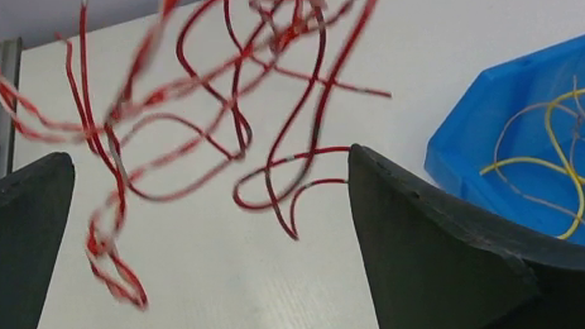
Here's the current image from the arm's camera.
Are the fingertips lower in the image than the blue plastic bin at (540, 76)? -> Yes
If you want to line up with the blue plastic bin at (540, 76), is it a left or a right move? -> Right
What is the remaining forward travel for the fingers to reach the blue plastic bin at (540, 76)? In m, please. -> About 0.16 m
